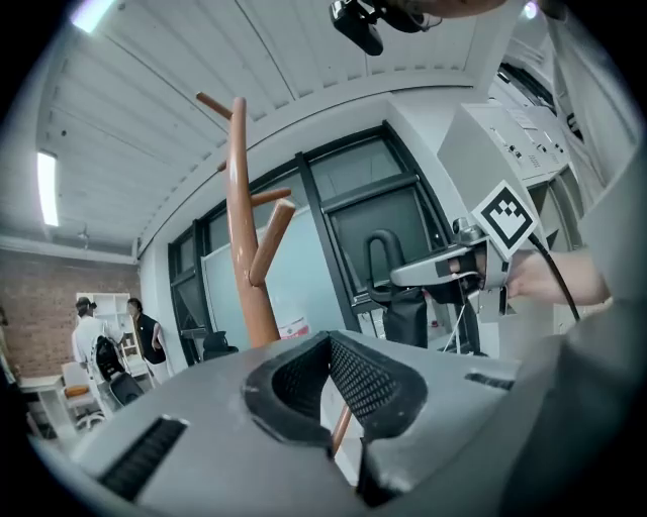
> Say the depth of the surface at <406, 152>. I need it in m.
1.08
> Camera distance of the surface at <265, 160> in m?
1.34
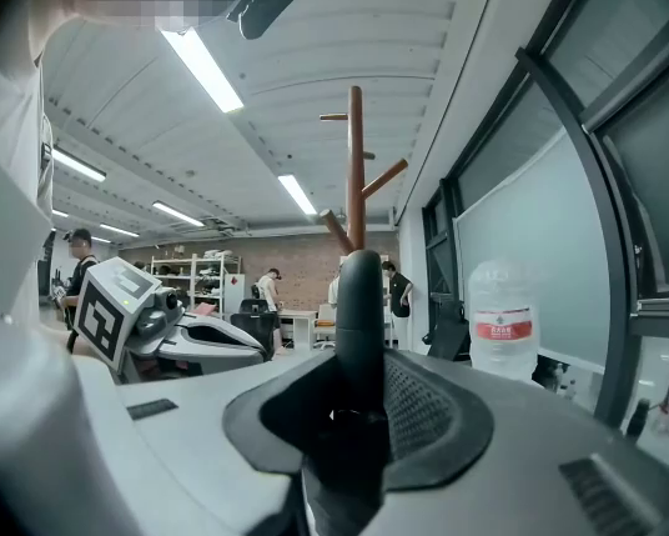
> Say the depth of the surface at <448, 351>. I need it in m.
1.24
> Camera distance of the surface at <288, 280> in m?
4.35
